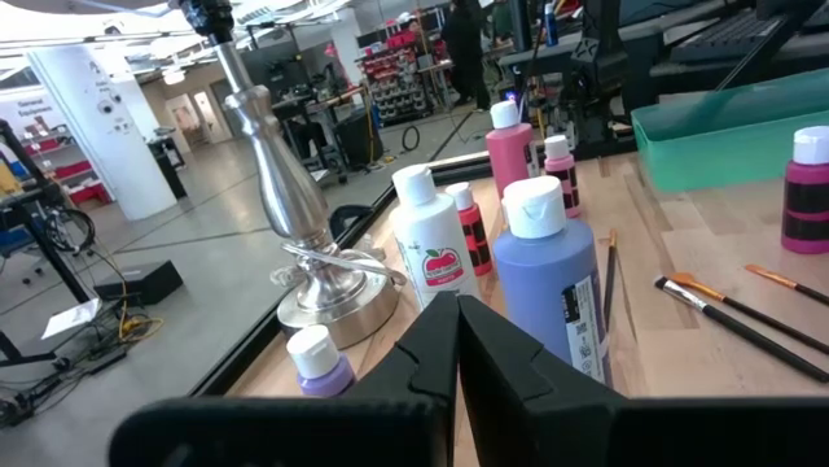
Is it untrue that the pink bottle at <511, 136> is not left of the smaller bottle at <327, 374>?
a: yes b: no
b
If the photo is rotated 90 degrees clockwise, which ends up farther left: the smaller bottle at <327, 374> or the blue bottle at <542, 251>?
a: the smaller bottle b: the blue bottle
a
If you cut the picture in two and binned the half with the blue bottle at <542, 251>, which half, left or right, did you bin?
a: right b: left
a
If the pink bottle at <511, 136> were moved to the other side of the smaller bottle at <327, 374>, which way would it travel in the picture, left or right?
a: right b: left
b
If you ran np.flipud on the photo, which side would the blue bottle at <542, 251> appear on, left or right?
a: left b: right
b
